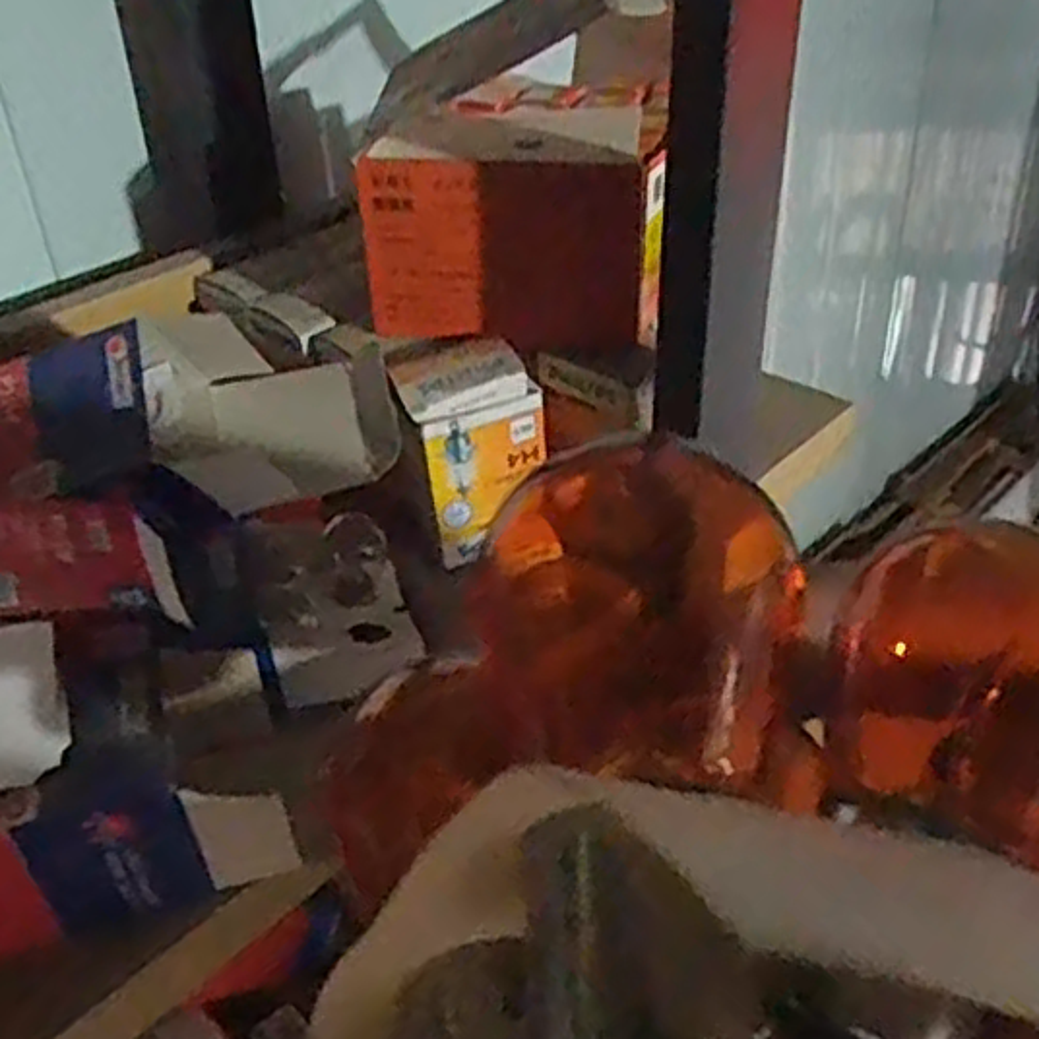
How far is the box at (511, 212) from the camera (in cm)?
46.1
